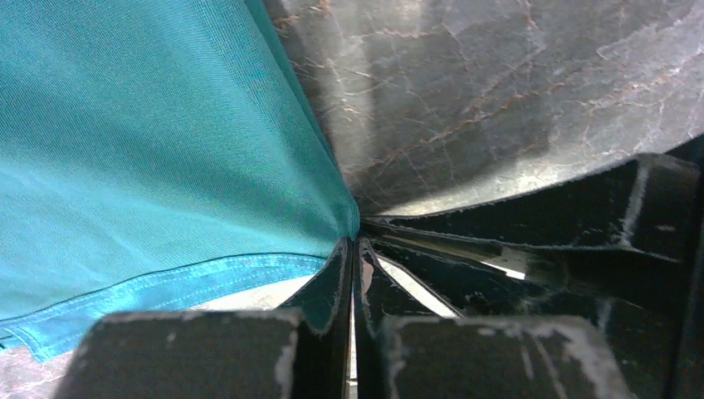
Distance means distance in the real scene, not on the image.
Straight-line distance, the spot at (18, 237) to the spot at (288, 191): 130 millimeters.
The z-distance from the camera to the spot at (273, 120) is 133 millimeters.
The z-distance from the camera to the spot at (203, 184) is 152 millimeters.
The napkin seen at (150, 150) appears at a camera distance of 140 millimeters.
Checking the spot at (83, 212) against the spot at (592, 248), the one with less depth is the spot at (592, 248).
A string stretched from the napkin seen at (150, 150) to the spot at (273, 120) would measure 51 millimeters.
